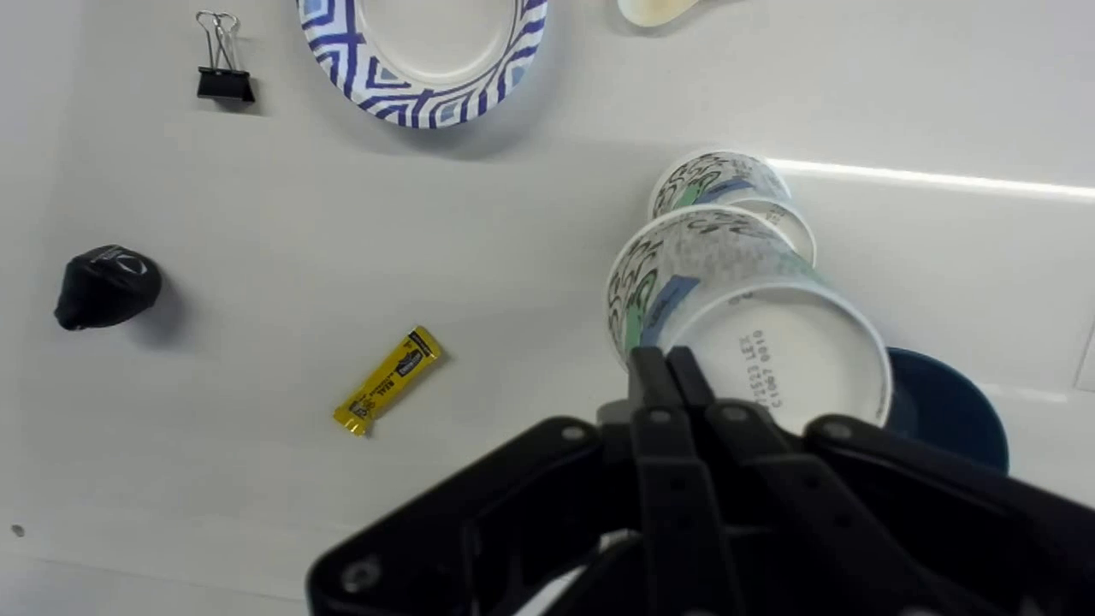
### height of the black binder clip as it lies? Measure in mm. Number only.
16

